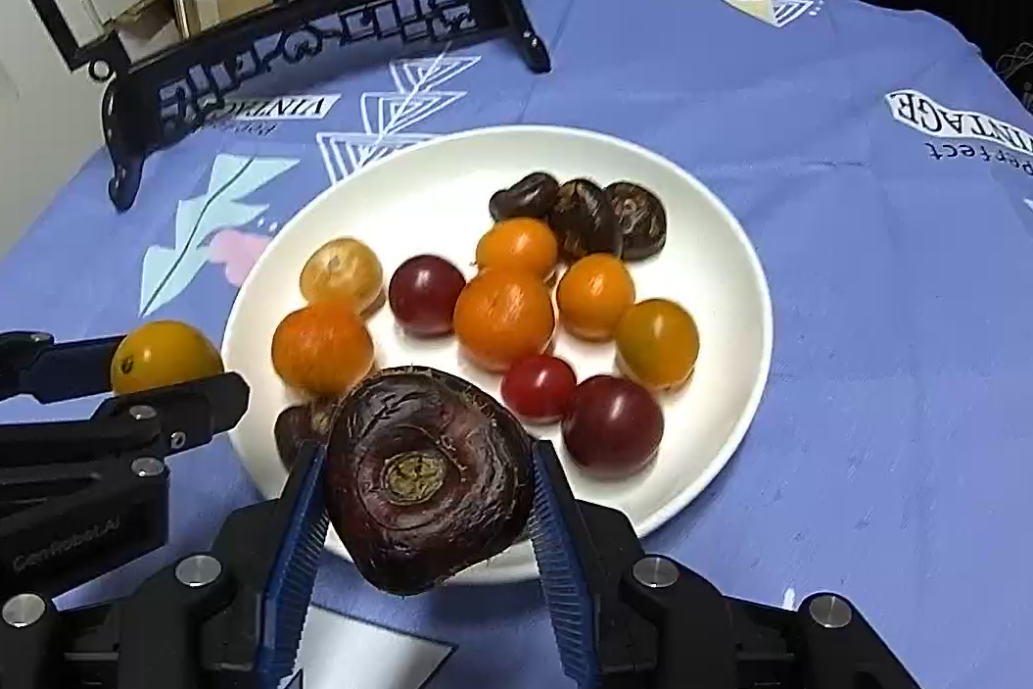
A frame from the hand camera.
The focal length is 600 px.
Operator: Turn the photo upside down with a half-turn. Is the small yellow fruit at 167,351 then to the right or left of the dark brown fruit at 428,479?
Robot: right
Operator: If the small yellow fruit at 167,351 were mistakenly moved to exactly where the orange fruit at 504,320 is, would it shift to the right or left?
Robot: right
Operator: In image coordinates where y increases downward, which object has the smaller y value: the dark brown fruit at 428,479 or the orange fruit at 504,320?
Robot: the orange fruit
